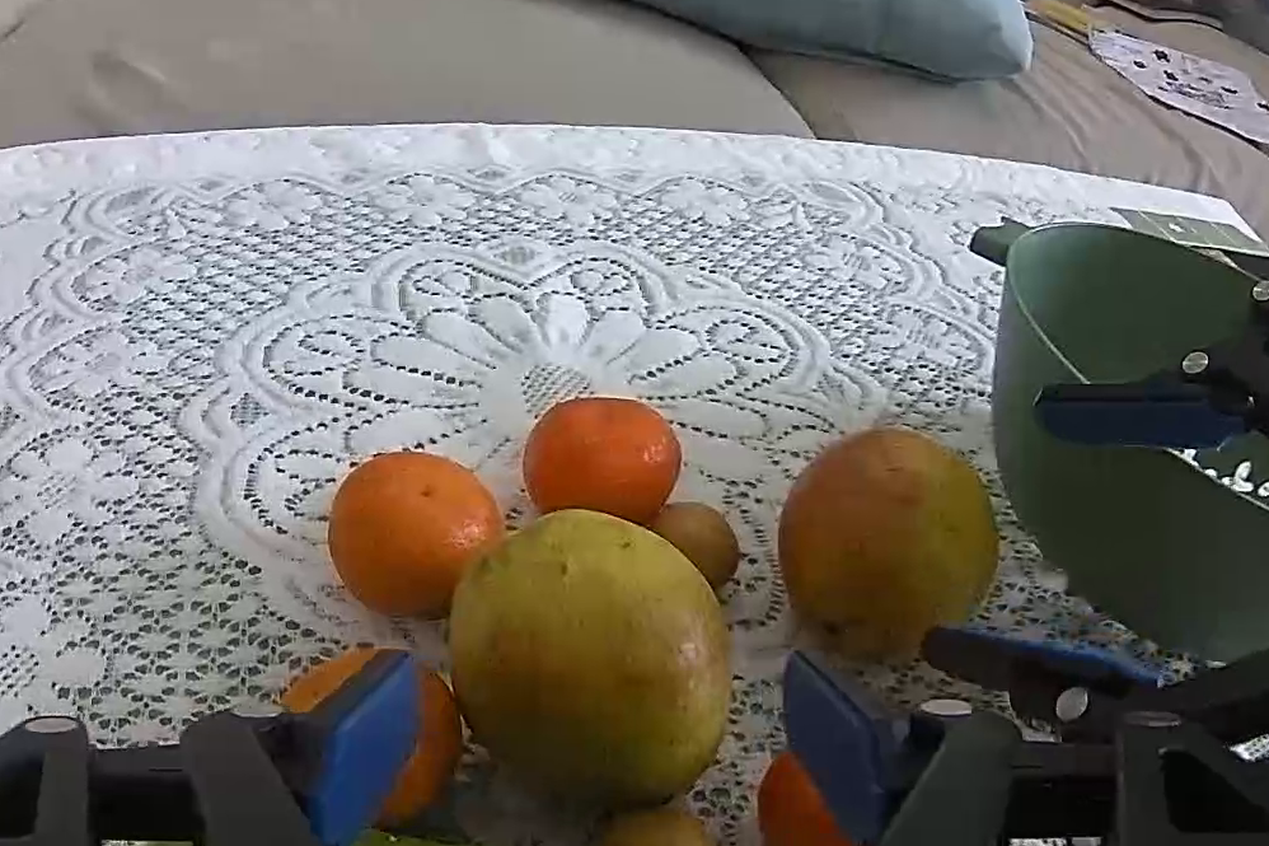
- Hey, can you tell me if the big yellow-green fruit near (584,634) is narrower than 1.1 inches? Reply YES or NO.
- NO.
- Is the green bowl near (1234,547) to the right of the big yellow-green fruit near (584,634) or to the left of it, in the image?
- Right.
